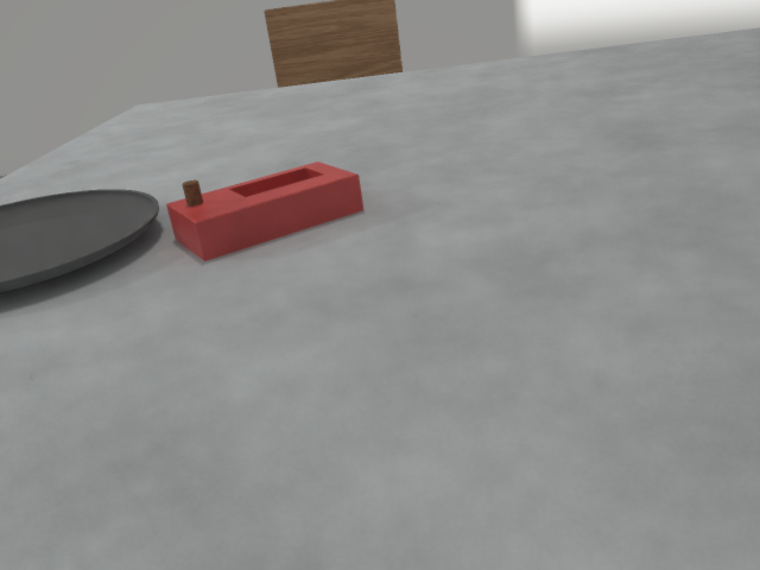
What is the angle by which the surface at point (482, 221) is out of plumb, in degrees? around 90°
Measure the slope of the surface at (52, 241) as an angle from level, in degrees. around 0°
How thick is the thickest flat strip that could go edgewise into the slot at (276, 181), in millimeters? around 21 mm
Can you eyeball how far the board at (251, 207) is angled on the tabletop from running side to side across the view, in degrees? around 32°
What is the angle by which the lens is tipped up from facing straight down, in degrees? around 66°
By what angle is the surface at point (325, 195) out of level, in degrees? around 90°
